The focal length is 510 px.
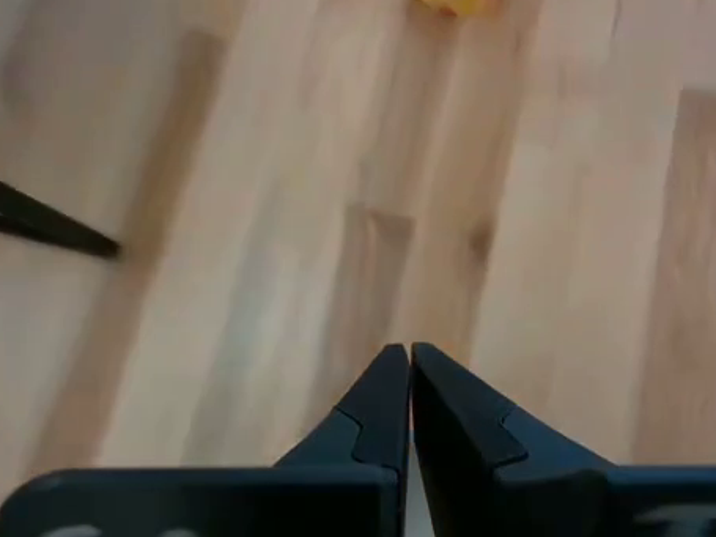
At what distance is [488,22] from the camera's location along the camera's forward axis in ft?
1.019

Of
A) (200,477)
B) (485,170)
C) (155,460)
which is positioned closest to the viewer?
(200,477)

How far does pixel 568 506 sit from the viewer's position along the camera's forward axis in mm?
42

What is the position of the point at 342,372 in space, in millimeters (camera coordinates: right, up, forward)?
(-8, -55, 269)

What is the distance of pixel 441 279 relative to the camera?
278 millimetres

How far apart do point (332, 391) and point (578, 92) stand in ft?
0.731

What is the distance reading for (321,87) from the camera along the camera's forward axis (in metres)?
0.305

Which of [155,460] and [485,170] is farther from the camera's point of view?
[485,170]

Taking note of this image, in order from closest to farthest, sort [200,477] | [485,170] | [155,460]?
[200,477], [155,460], [485,170]

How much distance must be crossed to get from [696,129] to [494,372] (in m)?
0.185

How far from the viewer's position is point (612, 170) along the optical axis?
288 mm

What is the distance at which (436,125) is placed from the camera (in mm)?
298

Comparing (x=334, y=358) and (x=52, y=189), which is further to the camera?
(x=52, y=189)

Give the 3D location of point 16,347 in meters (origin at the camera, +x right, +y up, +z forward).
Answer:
(-0.186, -0.043, 0.276)

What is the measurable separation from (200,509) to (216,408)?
24.6cm

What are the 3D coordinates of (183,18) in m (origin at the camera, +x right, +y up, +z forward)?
(-0.108, 0.155, 0.317)

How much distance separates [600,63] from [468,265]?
0.148 metres

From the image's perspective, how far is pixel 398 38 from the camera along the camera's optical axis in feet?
1.018

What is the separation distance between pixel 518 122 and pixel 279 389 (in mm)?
203

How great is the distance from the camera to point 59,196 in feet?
0.965

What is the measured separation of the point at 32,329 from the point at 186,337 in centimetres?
8.6

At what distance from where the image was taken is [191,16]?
317 mm

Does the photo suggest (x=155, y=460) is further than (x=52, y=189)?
No
